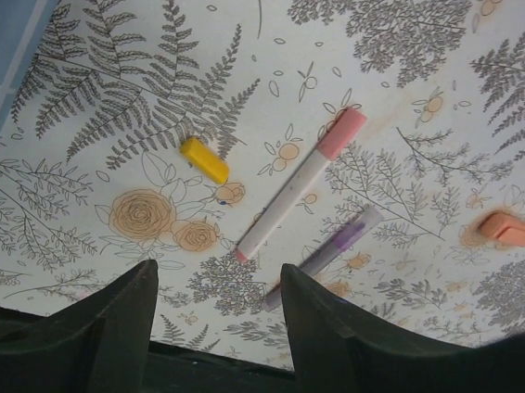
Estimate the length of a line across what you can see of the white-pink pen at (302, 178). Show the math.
Actual span ~ 12.2 cm
Edge pixels: (237, 258), (358, 112)
Span in the image = sqrt((358 - 237)**2 + (258 - 112)**2) = 190 px
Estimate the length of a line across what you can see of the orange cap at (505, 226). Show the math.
Actual span ~ 2.2 cm
Edge pixels: (500, 241), (510, 215)
Span in the image = sqrt((510 - 500)**2 + (241 - 215)**2) = 28 px
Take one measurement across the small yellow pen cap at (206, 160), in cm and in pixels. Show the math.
Actual span ~ 3.3 cm
Edge pixels: (184, 141), (227, 178)
Span in the image = sqrt((227 - 184)**2 + (178 - 141)**2) = 57 px
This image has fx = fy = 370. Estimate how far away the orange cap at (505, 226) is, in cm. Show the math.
Distance = focal length * actual span / span in the image = 370 * 2.2 / 28 = 29.1 cm
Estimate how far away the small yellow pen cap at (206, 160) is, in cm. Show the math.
Distance = focal length * actual span / span in the image = 370 * 3.3 / 57 = 21.4 cm
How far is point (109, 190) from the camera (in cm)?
21.2
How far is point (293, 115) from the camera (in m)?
0.206
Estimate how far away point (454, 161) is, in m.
0.255
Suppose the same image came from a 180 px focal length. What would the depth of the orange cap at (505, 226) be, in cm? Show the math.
Distance = focal length * actual span / span in the image = 180 * 2.2 / 28 = 14.1 cm
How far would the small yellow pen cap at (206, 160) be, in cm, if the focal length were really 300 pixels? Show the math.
Distance = focal length * actual span / span in the image = 300 * 3.3 / 57 = 17.4 cm
